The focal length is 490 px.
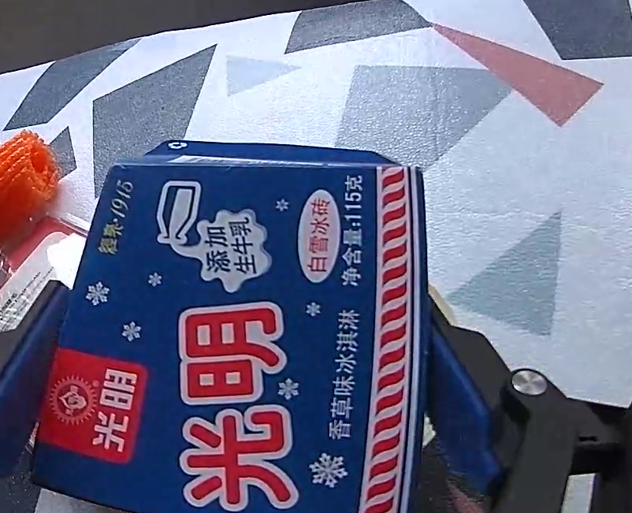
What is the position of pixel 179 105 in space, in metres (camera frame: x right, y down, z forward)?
(-0.094, -0.104, 0.315)

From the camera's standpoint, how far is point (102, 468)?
8.4 cm

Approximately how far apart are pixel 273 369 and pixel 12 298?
19.8 centimetres

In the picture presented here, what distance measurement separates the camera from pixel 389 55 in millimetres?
297

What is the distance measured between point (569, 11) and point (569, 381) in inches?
10.47

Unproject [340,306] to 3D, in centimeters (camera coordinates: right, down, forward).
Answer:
(0.5, 1.0, 9.9)

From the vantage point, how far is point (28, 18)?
2.730ft

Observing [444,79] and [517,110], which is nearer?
[517,110]

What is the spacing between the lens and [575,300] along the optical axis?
178 mm

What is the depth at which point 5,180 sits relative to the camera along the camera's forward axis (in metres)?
0.24

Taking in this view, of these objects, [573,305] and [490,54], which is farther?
[490,54]

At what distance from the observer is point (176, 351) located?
0.10 m

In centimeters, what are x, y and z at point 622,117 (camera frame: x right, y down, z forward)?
(17.4, -6.5, 22.3)

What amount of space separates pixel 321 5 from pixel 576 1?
0.94 meters

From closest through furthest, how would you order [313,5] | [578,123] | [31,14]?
[578,123] < [31,14] < [313,5]

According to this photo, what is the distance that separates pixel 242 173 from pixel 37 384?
0.07m

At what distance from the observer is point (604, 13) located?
10.90 inches

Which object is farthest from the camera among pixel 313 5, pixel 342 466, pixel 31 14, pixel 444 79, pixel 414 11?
pixel 313 5

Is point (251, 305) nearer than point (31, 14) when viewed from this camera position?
Yes

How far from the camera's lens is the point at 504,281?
0.19 metres

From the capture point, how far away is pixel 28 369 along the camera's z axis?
0.270 feet

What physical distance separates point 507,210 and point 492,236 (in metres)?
0.02

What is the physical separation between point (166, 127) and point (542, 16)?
27.9cm
